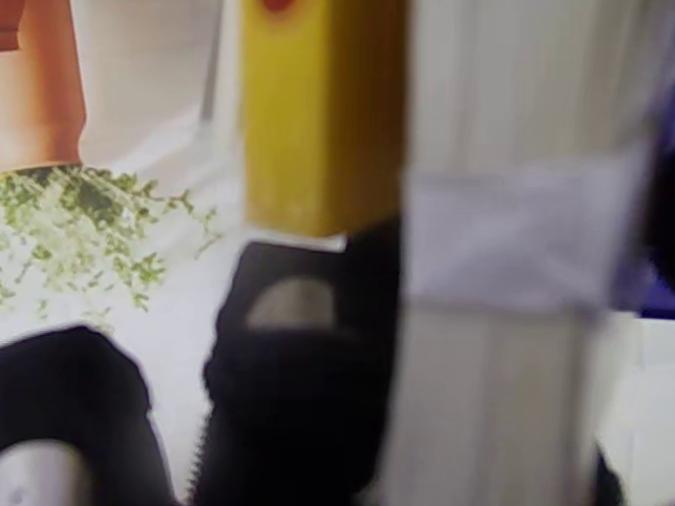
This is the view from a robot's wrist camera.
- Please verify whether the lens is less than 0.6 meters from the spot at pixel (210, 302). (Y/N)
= Y
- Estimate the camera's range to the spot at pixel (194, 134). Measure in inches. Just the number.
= 15.2
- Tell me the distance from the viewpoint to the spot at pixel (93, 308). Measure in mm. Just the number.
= 392
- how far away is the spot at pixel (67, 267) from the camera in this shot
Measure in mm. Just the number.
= 383
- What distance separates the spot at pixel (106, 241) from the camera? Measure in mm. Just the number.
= 385
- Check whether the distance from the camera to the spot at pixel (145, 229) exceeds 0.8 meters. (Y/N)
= N
